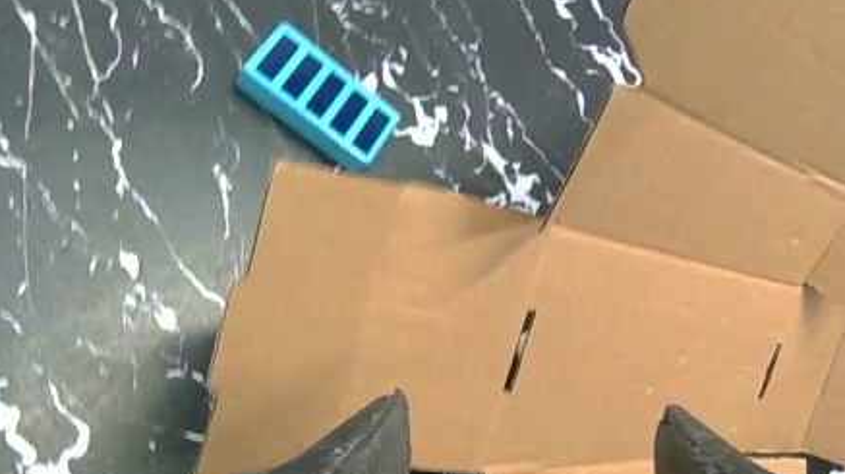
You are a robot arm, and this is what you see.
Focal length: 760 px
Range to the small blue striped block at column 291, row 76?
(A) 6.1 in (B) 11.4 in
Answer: B
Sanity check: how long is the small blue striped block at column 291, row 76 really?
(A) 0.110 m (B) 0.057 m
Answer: B
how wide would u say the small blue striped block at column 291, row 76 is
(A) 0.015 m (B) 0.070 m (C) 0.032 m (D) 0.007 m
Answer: C
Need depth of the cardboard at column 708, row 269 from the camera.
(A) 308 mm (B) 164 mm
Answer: A
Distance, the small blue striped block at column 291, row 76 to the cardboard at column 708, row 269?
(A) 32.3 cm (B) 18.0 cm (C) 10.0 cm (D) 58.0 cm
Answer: B
